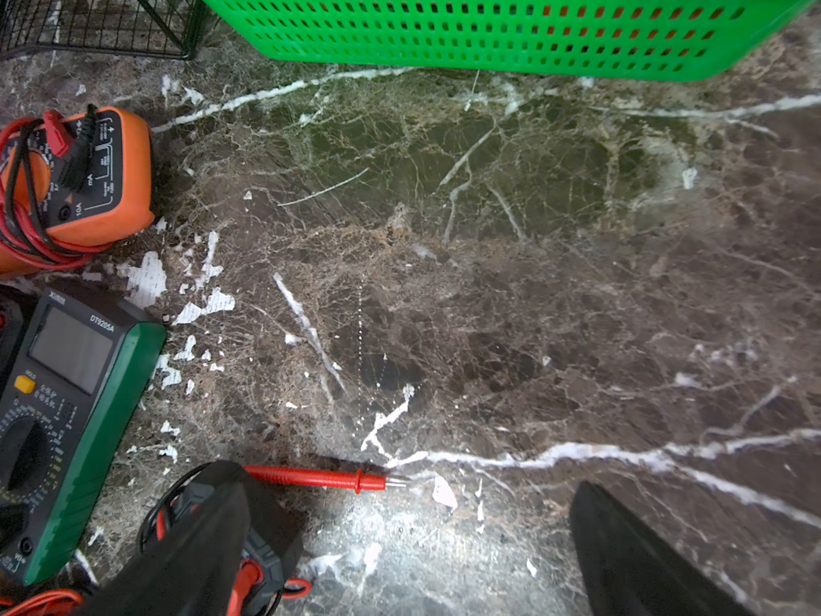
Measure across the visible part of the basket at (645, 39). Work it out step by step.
Physical size ≈ 27.7 cm
Edge pixels: (248, 40), (762, 40)
Size in the image = 762 − 248 = 514 px
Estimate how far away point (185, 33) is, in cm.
26.5
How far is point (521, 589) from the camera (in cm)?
18.0
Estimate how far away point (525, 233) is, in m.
0.20
